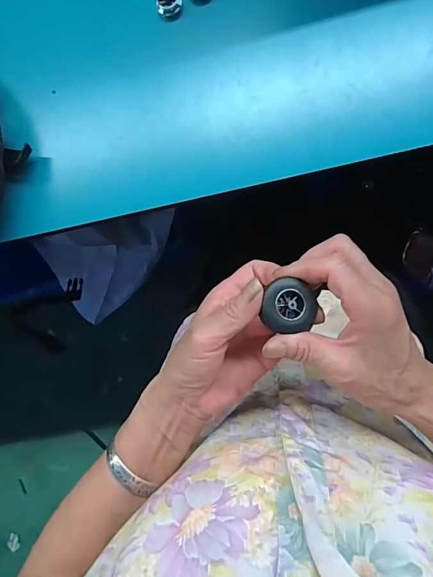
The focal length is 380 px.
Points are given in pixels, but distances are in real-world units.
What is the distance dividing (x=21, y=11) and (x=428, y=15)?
1.375ft

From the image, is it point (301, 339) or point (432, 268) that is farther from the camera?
point (432, 268)

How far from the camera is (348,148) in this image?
0.356 metres

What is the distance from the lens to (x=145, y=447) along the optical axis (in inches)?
11.87

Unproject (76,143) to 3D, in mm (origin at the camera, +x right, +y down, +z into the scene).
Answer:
(-151, -156, 397)

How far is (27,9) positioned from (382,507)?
54.8 centimetres

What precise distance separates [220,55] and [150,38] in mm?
78

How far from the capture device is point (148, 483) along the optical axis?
0.991ft

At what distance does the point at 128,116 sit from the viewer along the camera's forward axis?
385 mm

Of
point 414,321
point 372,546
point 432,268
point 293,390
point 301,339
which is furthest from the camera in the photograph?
point 414,321

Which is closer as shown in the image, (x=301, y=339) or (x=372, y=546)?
(x=372, y=546)

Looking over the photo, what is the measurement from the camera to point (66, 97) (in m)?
0.390

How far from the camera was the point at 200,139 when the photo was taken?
1.242ft

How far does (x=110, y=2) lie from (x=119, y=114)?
0.127 metres

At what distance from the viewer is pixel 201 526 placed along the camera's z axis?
0.731 ft

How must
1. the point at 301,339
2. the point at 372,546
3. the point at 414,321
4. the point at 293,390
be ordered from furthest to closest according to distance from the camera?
the point at 414,321 > the point at 293,390 > the point at 301,339 > the point at 372,546

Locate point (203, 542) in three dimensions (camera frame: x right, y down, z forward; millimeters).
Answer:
(-7, 134, 213)

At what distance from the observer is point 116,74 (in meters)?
0.386

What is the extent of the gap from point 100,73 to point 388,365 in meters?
0.386

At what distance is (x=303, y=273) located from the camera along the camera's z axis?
256mm

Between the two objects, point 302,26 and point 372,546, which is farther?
point 302,26

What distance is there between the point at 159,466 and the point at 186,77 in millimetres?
362

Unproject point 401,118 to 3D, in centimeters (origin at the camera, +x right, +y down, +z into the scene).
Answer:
(17.2, -15.9, 35.1)
